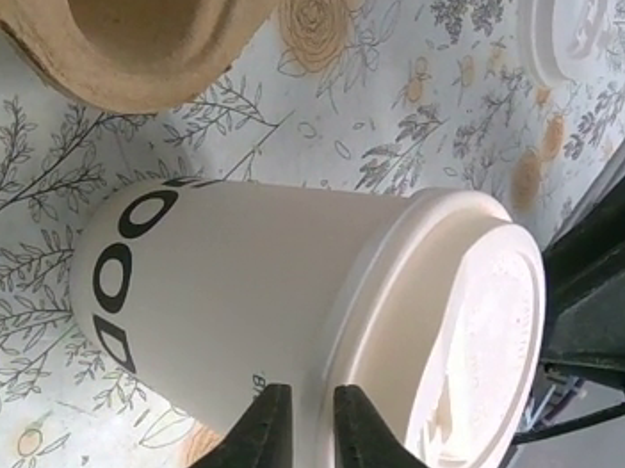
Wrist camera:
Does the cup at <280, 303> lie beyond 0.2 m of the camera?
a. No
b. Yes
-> a. No
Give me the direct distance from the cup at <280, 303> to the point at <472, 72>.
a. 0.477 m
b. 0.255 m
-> b. 0.255 m
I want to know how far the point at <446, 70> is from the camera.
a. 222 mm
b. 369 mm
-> b. 369 mm
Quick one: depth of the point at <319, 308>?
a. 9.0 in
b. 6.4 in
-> b. 6.4 in
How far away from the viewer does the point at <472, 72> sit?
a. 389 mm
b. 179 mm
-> a. 389 mm
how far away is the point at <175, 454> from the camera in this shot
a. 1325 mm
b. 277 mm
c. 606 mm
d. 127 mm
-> b. 277 mm
